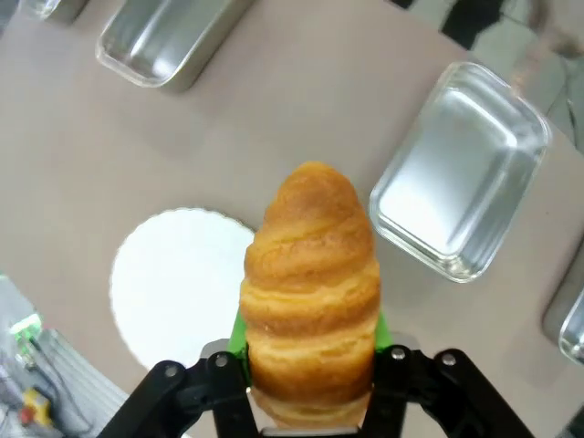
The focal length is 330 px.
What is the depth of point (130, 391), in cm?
39.0
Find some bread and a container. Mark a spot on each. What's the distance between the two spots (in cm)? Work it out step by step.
Bread: pixel (312, 284), depth ≈ 10.2 cm
Container: pixel (456, 174), depth ≈ 30.7 cm
Difference in the image plane ≈ 17.7 cm
Depth difference = 30.7 - 10.2 = 20.5 cm
Straight-line distance = sqrt(difference in the image plane^2 + depth difference^2) = sqrt(17.7^2 + 20.5^2) = 27.1 cm
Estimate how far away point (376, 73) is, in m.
0.31
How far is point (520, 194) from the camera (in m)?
0.26
